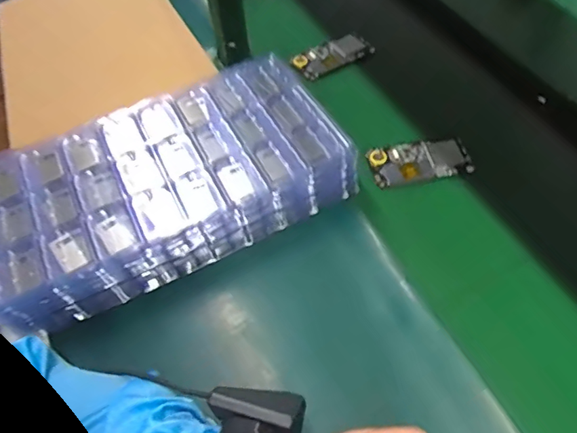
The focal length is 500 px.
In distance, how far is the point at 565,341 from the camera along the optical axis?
58.3 cm

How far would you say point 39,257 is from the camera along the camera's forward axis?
50.3cm

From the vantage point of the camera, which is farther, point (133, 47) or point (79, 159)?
point (133, 47)

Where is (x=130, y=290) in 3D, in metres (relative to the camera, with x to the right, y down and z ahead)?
(-0.163, 0.077, 0.525)

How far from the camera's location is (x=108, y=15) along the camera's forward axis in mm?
1068

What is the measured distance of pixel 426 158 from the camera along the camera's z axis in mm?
626

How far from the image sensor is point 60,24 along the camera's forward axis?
1.034 m

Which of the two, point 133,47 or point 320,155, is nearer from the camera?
point 320,155

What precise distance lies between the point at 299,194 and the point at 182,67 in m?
0.887

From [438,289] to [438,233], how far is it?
6.9cm

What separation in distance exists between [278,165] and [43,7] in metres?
0.707

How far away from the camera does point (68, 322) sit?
1.702 feet

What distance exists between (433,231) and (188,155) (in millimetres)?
301

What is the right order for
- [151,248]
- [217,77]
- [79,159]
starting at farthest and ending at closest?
[217,77] → [79,159] → [151,248]

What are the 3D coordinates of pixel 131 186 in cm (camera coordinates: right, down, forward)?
(-16.9, -3.3, 54.9)

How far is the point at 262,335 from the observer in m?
0.606

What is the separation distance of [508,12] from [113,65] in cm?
86.1

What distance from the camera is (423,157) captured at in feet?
2.061

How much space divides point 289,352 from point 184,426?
23.8cm

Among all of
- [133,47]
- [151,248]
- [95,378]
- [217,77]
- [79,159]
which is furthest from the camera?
[133,47]

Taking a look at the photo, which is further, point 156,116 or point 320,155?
point 156,116

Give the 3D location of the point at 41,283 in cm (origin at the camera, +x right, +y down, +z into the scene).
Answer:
(-22.8, 6.2, 47.3)

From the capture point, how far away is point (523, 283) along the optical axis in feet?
1.946
